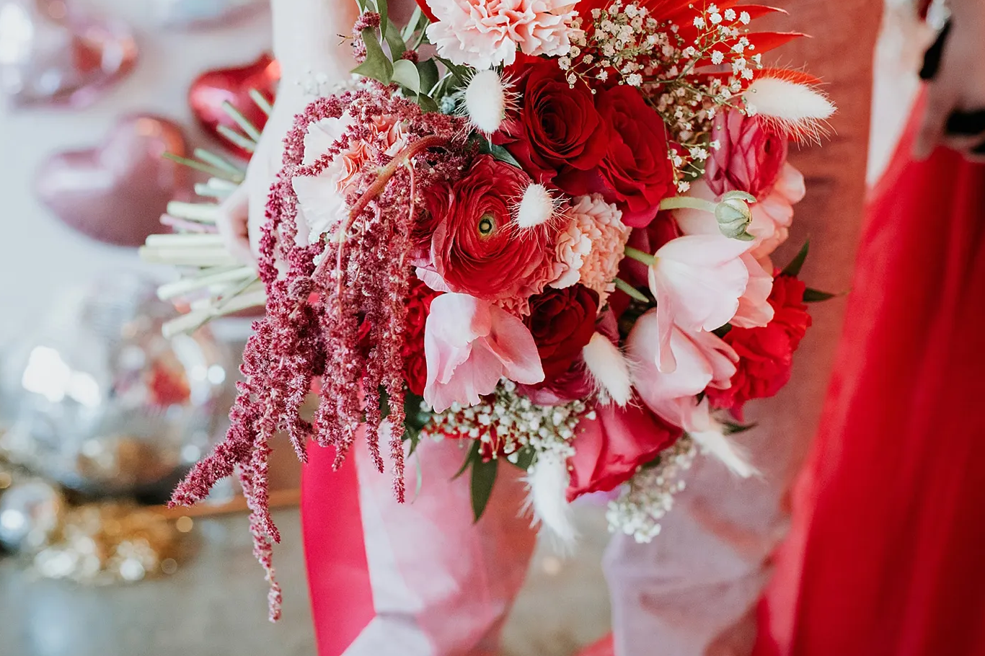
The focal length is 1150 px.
Input: Looking at this photo, is the pink heart balloon @ (117, 182) farther from the camera than the baby's breath sprig @ (671, 68)? Return a boolean.
Output: true
Input: Which is the closer of the two, the pink carnation @ (500, 1) or the pink ribbon @ (336, 555)?
Output: the pink carnation
Input: What's the camera depth reading for the point at (583, 408)? Round it.
Output: roughly 66 cm
Input: Quick sanity check: the point at (462, 314) more than 100 cm out from the camera? Return a boolean.
Output: false
Input: The point at (886, 481) or the point at (725, 569): which one is nearer the camera?
Output: the point at (725, 569)
